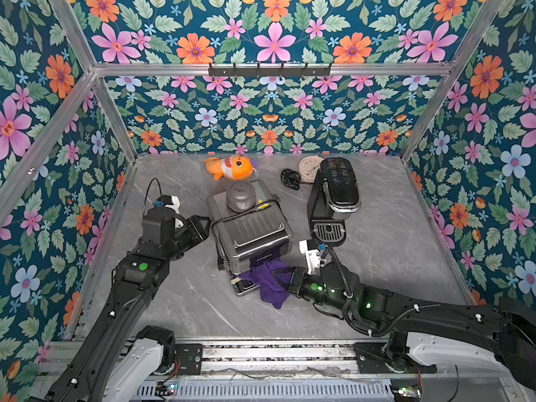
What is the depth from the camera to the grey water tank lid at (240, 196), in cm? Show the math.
Physical size ≈ 8.3 cm
Edges: (240, 180), (240, 213)
Size in pixels = 213 - 180 = 33 px
Focal length ≈ 290 px
Depth = focal length × physical size / size in pixels = 290 × 8.3 / 33 = 72.9 cm
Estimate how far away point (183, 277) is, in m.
0.902
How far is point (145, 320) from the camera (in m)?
0.818
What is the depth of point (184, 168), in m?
1.197
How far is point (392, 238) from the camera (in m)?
0.980
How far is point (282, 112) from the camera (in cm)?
111.0
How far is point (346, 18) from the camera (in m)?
0.837
